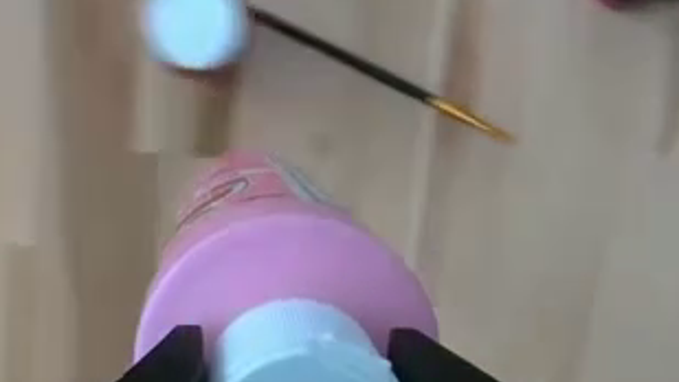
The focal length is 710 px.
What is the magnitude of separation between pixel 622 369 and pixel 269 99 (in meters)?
0.217

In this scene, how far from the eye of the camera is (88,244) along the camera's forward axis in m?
0.313

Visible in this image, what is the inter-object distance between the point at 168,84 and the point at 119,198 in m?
0.055

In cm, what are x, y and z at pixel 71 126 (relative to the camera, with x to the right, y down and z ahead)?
(-11.8, -2.9, 30.4)

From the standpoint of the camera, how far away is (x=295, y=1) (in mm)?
312

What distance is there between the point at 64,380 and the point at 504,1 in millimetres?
264

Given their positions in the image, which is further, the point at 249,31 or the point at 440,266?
the point at 440,266

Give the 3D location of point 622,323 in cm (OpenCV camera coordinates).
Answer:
(13.5, 6.5, 36.1)

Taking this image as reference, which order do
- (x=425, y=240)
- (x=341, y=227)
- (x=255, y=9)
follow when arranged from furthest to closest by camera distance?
(x=425, y=240) → (x=255, y=9) → (x=341, y=227)

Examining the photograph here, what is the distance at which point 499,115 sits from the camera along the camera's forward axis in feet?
1.098

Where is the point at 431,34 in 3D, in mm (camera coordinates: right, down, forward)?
(38, -67, 324)

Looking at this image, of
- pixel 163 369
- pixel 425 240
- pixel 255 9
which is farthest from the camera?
pixel 425 240

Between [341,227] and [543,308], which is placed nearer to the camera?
[341,227]

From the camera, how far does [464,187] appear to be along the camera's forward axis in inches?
13.27

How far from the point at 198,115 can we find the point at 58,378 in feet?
0.468

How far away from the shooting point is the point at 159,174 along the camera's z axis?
313 millimetres

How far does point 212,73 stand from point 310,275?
0.219m

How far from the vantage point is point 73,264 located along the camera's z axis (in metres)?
0.313

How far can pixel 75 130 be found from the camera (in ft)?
1.000

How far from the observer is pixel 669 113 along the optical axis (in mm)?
347

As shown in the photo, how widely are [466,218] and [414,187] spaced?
0.029 m

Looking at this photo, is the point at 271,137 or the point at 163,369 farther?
the point at 271,137

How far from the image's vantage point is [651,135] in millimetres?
348
